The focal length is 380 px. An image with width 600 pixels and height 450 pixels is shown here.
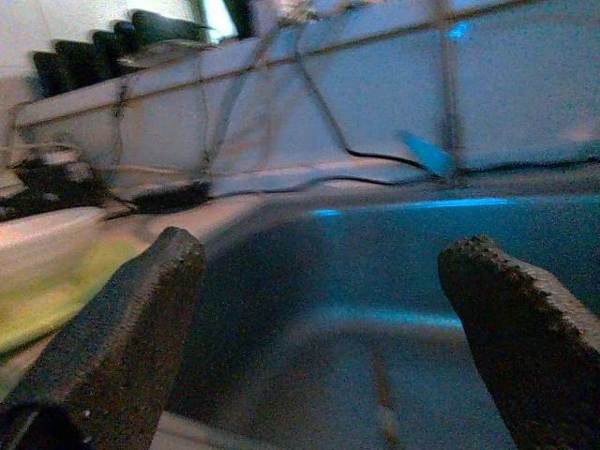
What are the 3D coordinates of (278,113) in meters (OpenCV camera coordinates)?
(-0.030, -0.160, 0.572)

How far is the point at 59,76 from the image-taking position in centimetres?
80.9

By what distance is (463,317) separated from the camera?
0.09m

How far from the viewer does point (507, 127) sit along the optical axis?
1.545 ft

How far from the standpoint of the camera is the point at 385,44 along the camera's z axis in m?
0.48

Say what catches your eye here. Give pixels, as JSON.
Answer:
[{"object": "basin", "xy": [394, 281]}]

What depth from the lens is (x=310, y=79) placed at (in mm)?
532

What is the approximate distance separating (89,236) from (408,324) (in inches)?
15.22

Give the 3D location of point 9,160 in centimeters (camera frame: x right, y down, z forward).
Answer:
(-62.1, -12.4, 80.6)

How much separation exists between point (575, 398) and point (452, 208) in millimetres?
406

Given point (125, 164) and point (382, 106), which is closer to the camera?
point (382, 106)

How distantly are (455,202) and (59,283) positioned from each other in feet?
1.36

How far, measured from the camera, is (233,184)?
0.65 m

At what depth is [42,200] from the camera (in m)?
0.71

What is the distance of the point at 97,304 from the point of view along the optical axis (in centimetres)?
6.5

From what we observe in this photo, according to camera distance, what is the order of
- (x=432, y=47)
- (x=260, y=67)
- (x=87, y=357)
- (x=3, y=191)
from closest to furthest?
(x=87, y=357) < (x=432, y=47) < (x=260, y=67) < (x=3, y=191)

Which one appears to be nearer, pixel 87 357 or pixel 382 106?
pixel 87 357

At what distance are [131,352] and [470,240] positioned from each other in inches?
3.09
